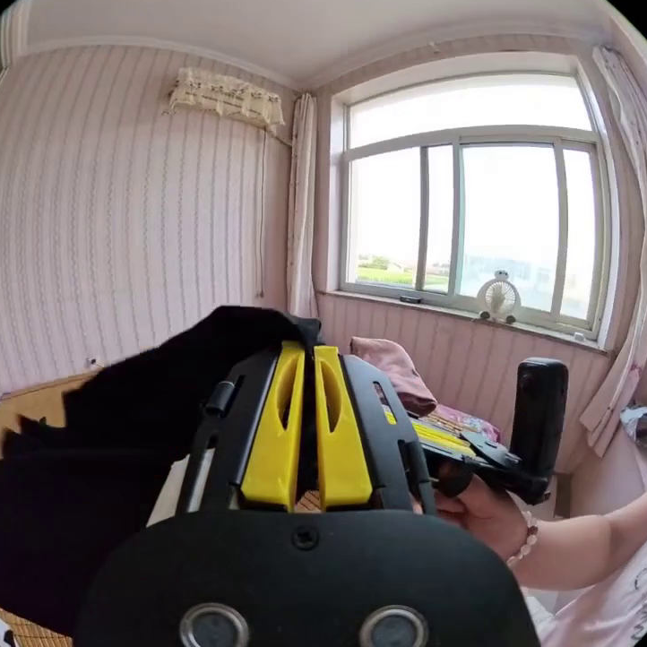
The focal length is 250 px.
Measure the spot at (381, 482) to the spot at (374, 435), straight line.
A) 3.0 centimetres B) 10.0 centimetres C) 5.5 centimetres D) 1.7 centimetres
D
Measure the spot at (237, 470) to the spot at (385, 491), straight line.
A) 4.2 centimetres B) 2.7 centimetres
A
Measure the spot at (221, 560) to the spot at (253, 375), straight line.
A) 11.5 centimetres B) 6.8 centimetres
B
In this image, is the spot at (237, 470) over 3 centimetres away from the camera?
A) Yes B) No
A
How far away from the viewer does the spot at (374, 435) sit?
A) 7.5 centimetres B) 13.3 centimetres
A
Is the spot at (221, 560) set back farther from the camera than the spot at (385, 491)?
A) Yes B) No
B
